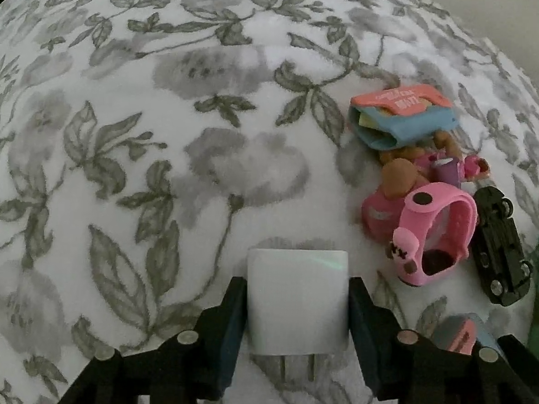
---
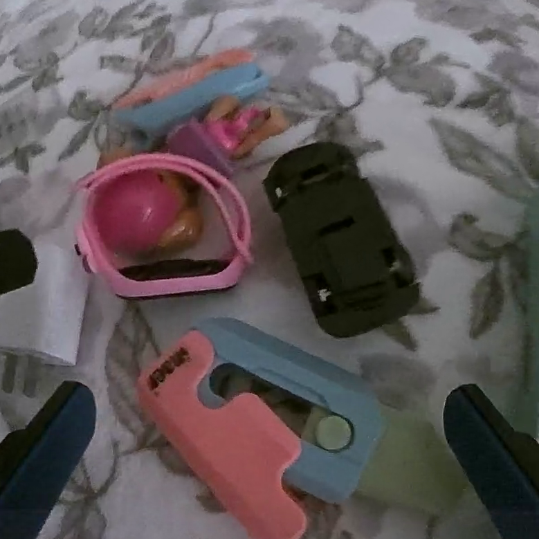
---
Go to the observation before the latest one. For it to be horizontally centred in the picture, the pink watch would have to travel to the left.
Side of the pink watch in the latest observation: left.
